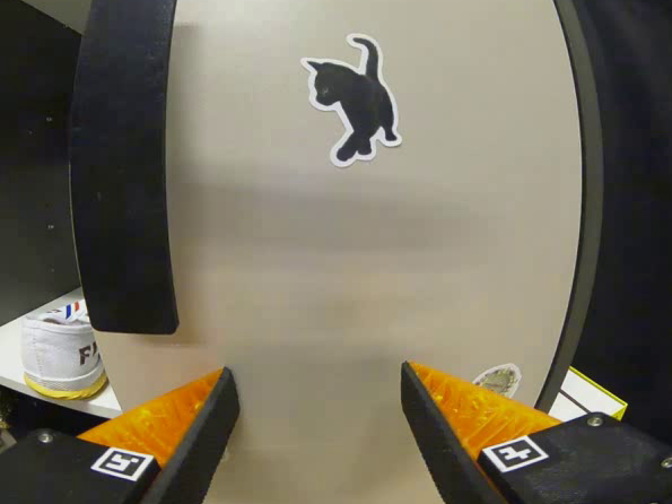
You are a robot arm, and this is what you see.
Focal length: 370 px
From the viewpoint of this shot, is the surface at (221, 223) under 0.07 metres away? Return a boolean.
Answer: false
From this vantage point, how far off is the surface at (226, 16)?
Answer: 0.116 metres
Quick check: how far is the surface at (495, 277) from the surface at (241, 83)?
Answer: 0.151 metres
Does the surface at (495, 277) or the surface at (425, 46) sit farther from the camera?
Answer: the surface at (495, 277)
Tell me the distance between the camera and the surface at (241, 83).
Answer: 0.125 metres
